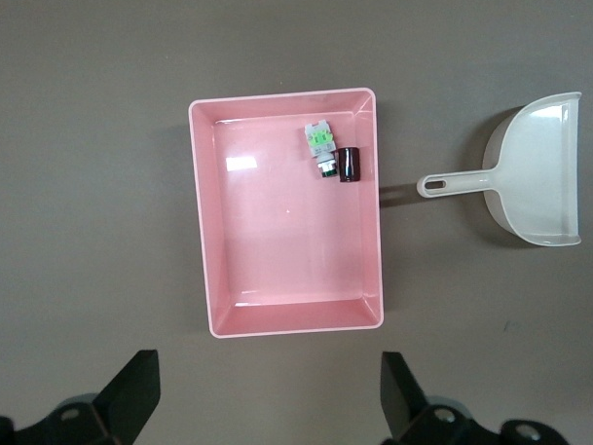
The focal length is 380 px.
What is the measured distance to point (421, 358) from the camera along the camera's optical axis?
0.625 meters

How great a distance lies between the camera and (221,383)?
0.622m

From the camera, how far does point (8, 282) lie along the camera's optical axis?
0.601 metres

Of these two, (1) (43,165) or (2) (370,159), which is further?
(1) (43,165)

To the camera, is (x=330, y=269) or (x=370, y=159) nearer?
(x=370, y=159)

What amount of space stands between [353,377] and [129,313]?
15.16 inches

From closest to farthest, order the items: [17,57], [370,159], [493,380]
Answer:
[370,159] < [17,57] < [493,380]

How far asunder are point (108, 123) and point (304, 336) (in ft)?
1.504

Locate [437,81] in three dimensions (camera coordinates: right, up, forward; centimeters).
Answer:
(21.9, 21.9, 58.8)

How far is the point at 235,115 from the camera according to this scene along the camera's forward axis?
552 mm

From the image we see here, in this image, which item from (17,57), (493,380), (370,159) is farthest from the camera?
(493,380)

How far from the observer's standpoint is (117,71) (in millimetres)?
576

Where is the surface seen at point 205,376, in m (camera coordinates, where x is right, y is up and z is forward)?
(-0.151, -0.257, 0.620)

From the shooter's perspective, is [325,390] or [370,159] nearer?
[370,159]

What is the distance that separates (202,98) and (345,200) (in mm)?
271

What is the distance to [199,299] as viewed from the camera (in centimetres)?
60.9

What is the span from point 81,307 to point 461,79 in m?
0.706

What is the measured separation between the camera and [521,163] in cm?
59.6

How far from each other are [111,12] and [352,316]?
580 mm

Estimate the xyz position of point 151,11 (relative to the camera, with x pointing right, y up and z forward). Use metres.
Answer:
(-0.219, 0.319, 0.571)

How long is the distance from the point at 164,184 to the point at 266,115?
19.3cm

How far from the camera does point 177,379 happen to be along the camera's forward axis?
0.620m

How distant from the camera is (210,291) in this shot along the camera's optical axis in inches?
20.52
